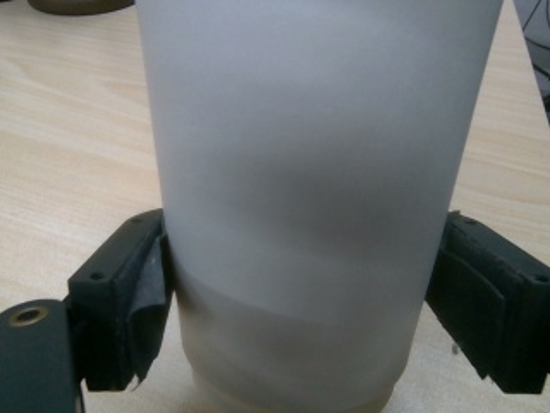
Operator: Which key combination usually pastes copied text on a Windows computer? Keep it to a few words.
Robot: Ctrl + V
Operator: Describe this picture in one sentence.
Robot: A frosted, pale grey cup-like container sits between two black gripper fingers above a light wood-grain surface.
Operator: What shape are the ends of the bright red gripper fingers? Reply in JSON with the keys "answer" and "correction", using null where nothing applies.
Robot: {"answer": "blocky and angular", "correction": "The gripper fingers are black, not bright red."}
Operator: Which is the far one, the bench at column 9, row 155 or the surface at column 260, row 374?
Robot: The bench at column 9, row 155.
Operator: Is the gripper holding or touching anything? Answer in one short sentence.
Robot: Its two fingers are on either side of a frosted, whitish cup-like container and appear to be gripping it.
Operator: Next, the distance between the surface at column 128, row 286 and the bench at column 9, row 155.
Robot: About 17.4 centimeters.
